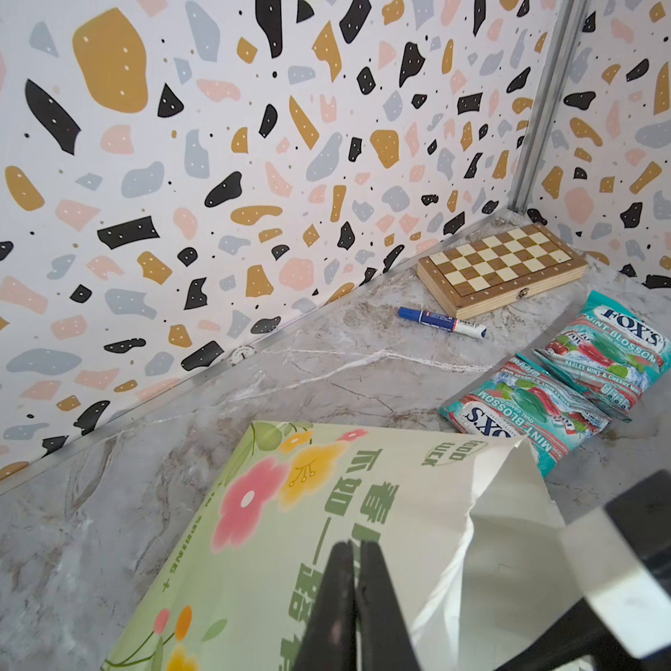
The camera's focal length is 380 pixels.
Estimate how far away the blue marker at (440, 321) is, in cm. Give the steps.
Physical size ≈ 12.9 cm
Edges: (399, 310), (485, 333)
Size in pixels = sqrt((485 - 399)^2 + (333 - 310)^2) = 89 px
Depth = focal length * physical size / size in pixels = 380 * 12.9 / 89 = 55.1 cm
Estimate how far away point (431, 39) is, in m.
0.47
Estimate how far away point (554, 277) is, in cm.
58.6
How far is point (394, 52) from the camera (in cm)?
45.0
